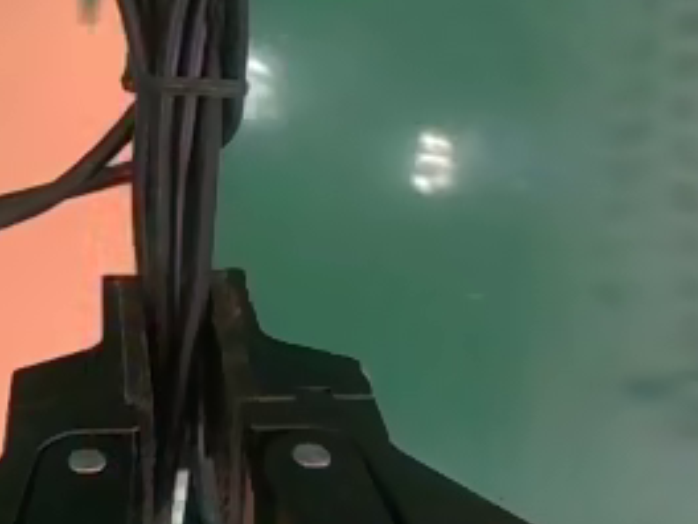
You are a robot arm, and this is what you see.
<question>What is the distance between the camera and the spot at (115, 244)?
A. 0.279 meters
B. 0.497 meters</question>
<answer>B.</answer>
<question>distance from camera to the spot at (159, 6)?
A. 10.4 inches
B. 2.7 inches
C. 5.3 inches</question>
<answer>C.</answer>
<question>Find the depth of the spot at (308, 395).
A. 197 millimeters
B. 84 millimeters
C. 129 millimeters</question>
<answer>C.</answer>
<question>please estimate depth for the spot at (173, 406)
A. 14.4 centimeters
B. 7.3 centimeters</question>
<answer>A.</answer>
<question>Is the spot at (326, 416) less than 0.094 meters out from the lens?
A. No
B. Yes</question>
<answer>A.</answer>
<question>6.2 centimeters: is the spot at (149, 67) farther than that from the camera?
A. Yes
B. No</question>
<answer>A.</answer>
